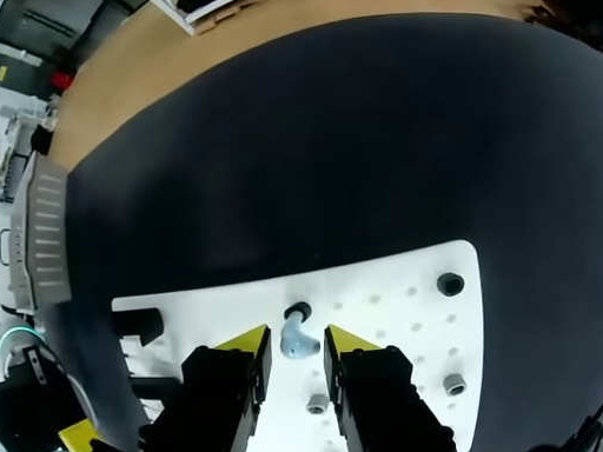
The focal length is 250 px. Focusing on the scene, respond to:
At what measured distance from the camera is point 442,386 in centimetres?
10.5

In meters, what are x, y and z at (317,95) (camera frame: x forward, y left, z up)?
(0.148, -0.010, 0.086)

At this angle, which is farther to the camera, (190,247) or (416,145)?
(190,247)

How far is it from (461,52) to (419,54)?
0.035 meters

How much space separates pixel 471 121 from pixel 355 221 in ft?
0.326

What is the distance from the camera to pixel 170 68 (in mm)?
210

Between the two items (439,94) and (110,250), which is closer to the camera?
(439,94)

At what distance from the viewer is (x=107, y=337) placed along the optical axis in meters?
0.200

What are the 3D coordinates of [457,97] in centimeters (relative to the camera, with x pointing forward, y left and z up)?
(12.1, -9.8, 8.4)

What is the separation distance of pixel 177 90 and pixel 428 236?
0.242 metres

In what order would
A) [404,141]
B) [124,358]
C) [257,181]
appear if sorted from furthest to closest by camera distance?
1. [124,358]
2. [257,181]
3. [404,141]

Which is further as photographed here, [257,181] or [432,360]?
[257,181]

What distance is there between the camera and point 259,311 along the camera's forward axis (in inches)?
5.52

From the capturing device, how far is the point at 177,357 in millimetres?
157

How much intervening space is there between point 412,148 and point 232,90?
0.454 feet

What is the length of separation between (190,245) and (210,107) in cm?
10.8

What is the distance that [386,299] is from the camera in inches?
4.75

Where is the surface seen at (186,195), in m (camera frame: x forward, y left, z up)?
(0.171, 0.085, 0.023)

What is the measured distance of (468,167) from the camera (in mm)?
118

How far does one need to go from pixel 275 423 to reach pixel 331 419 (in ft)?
0.135

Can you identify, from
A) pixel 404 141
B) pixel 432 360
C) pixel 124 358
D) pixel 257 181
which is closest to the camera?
pixel 432 360

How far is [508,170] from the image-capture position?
0.109 m

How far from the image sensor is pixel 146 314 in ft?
0.496
